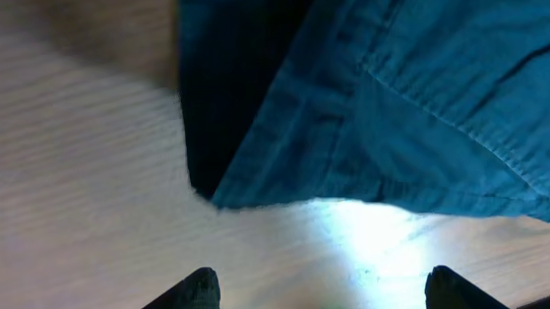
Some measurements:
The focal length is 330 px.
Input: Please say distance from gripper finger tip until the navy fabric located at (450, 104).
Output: That's about 9.8 centimeters.
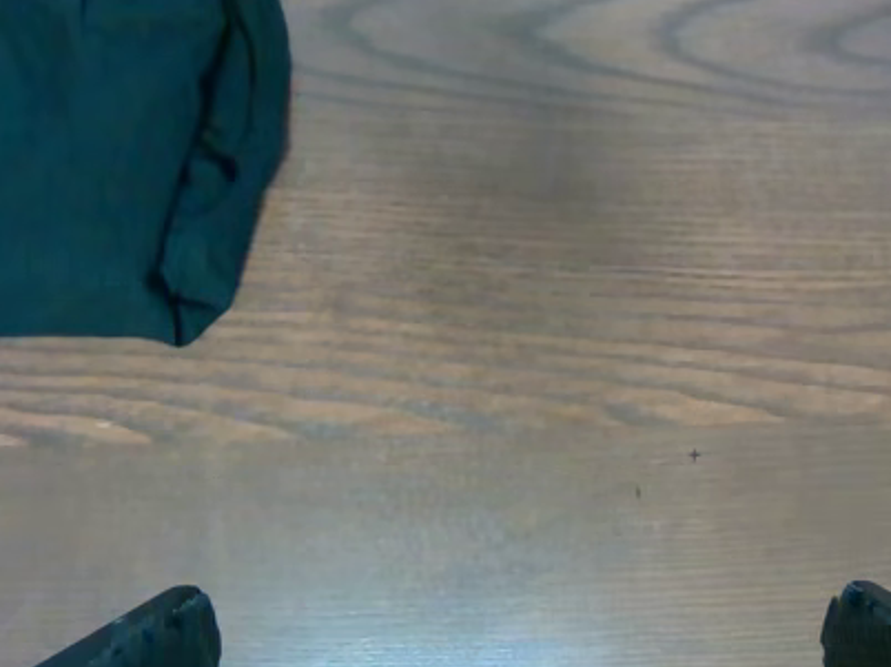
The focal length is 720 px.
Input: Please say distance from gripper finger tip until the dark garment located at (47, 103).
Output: That's about 40.4 centimeters.
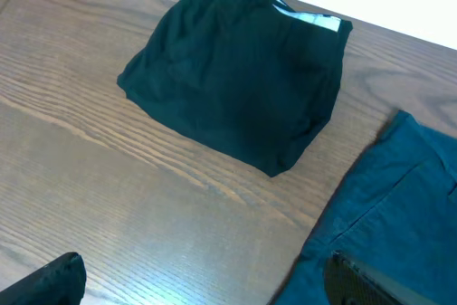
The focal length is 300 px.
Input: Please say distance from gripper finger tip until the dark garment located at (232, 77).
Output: That's about 36.8 centimeters.
